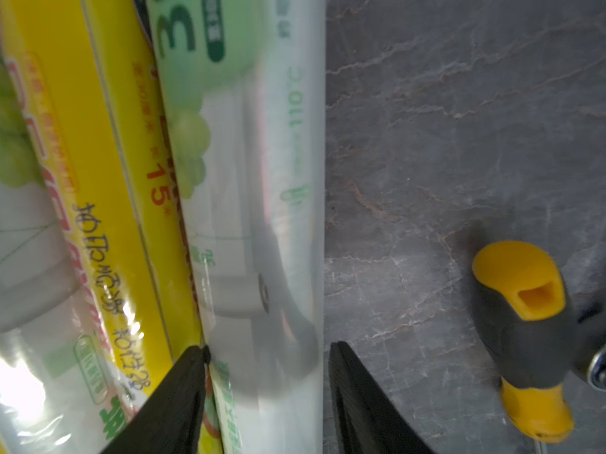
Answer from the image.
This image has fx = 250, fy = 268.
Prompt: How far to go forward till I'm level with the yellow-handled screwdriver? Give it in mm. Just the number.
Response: 11

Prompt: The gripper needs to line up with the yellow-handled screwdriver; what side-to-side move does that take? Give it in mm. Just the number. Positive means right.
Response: 101

